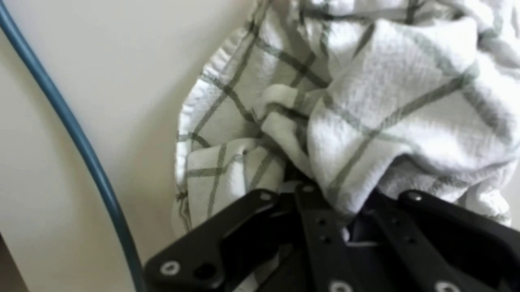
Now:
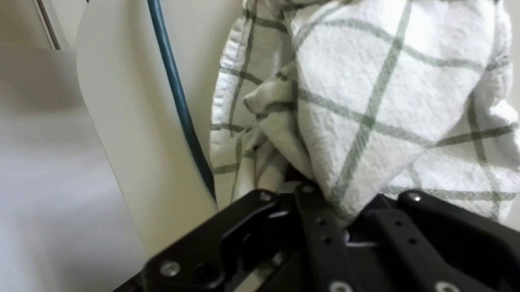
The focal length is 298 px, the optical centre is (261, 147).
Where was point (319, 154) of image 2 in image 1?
moved
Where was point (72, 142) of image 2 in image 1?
out of view
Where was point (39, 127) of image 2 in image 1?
out of view
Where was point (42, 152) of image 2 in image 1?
out of view
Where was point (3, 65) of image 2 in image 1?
out of view
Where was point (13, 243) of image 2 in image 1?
out of view
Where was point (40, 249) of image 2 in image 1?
out of view
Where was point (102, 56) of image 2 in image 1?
out of view
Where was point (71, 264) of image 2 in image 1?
out of view
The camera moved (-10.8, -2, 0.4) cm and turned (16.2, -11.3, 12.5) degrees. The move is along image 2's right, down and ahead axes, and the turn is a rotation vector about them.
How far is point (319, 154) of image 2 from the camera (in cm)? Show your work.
In image 1: it moved, so can't triangulate
Estimated depth ≈ 11.9 cm
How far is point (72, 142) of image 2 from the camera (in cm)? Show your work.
In image 1: out of view, so can't triangulate
Estimated depth ≈ 75.2 cm
